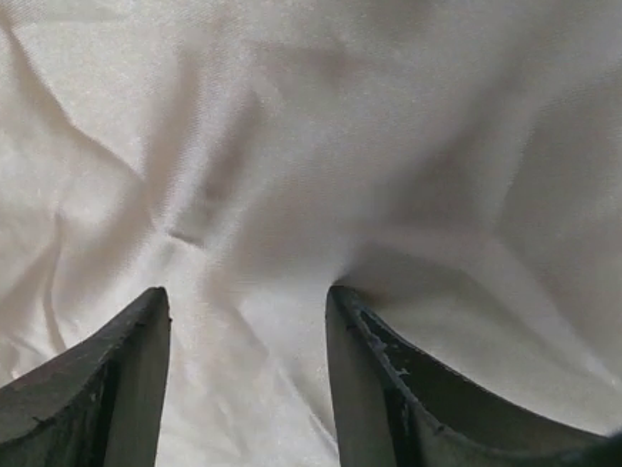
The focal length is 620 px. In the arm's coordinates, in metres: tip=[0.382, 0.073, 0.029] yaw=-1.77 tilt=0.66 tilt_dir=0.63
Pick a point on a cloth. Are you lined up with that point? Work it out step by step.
Cloth: at (47, 89)
Spot straight below the gripper: (273, 277)
Offset right in the picture: about -0.070 m
Offset up in the picture: about 0.041 m
Picture right, in the arm's axes = (cos(yaw), sin(yaw)) = (cos(-1.77), sin(-1.77)) = (-0.198, -0.980)
Picture up, in the arm's axes = (-sin(yaw), cos(yaw)) = (0.980, -0.198)
Move = offset right * picture right + offset up * picture up = -0.070 * (-0.198, -0.980) + 0.041 * (0.980, -0.198) = (0.054, 0.060) m
New position = tip + move = (0.382, 0.073) + (0.054, 0.060) = (0.436, 0.133) m
Distance to move = sqrt(0.054^2 + 0.060^2) = 0.081 m
Lined up (within 0.02 m)? 0.081 >= 0.02, so no
